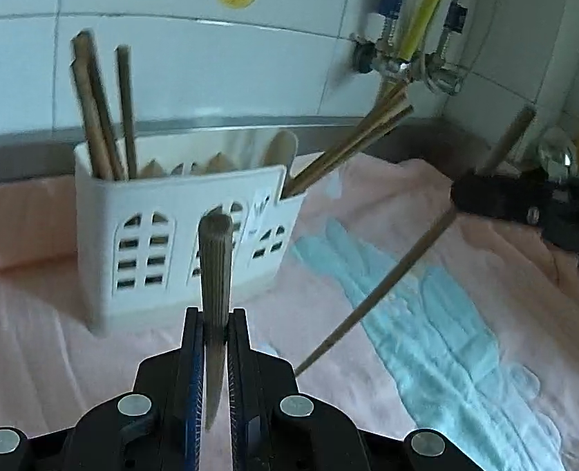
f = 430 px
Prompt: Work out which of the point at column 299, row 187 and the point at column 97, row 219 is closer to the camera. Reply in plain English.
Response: The point at column 97, row 219 is nearer.

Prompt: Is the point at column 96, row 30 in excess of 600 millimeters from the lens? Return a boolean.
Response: false

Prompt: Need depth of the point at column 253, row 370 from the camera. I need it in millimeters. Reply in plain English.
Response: The depth is 94 millimeters.

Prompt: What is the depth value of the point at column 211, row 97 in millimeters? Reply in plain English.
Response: It's about 427 millimeters away.

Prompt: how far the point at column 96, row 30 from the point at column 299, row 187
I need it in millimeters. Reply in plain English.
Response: ~224 millimeters

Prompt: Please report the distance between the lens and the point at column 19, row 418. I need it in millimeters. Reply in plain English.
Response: Depth: 226 millimeters.

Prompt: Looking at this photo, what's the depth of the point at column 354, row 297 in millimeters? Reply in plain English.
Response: Roughly 443 millimeters.

